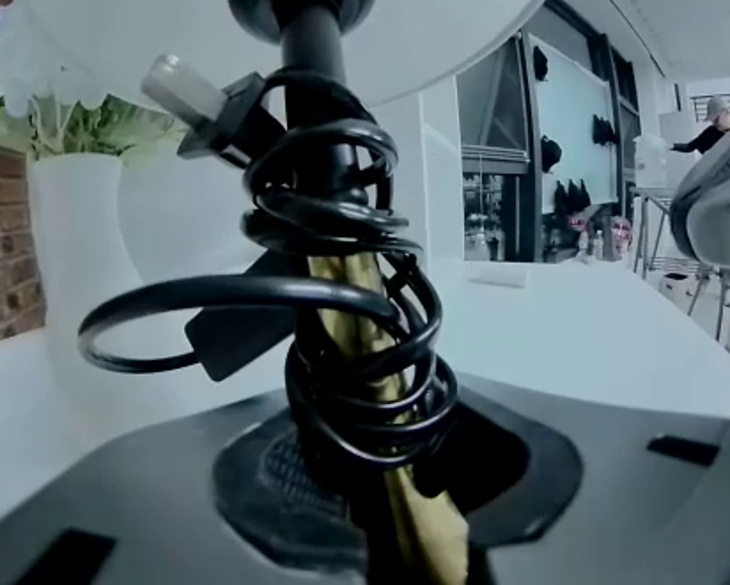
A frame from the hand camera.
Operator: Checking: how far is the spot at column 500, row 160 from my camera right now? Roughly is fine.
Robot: 1190 millimetres
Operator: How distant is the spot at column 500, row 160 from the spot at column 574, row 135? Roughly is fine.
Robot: 956 millimetres
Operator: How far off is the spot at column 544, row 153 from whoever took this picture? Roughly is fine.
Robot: 1307 millimetres
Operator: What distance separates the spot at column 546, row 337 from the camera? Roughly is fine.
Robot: 273 millimetres
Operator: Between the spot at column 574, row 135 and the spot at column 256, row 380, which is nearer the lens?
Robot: the spot at column 256, row 380
